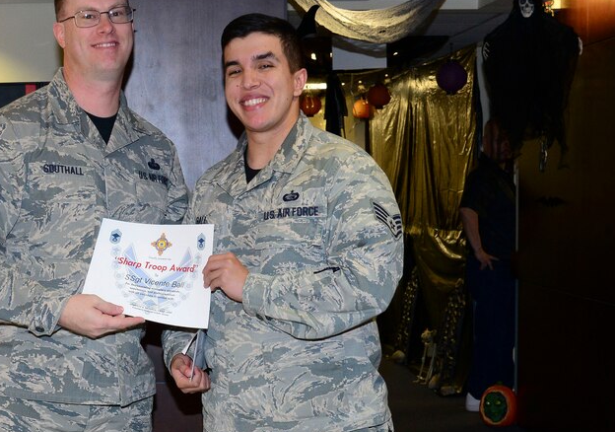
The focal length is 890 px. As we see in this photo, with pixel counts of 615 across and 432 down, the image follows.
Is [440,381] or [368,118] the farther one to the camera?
[368,118]

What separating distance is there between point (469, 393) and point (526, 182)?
65.2 inches

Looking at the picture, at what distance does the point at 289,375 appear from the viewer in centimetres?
208

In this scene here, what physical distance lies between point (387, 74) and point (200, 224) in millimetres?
6487

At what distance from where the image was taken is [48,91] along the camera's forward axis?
91.3 inches

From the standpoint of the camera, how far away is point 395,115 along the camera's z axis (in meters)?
8.73

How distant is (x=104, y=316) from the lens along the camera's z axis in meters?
2.09

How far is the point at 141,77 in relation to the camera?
9.55 feet

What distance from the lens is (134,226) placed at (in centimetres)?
216

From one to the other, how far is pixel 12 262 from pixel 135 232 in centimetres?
32

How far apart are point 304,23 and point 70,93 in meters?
2.08

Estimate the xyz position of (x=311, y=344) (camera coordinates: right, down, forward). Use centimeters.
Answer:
(1, 30, 209)

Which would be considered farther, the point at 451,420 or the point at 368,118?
the point at 368,118

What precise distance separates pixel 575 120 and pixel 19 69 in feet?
11.1

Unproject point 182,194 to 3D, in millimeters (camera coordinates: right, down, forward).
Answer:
(-352, -60, 2513)

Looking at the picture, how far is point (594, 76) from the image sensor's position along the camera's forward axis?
486cm

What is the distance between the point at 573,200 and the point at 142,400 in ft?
11.2

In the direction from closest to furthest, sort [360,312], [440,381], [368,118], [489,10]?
[360,312] < [489,10] < [440,381] < [368,118]

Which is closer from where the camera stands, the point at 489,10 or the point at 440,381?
the point at 489,10

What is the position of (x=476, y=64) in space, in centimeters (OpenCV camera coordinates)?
(135, -121, 717)

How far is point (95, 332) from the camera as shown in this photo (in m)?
2.10

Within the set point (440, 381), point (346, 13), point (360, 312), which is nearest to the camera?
point (360, 312)

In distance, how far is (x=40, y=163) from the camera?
2.22 metres
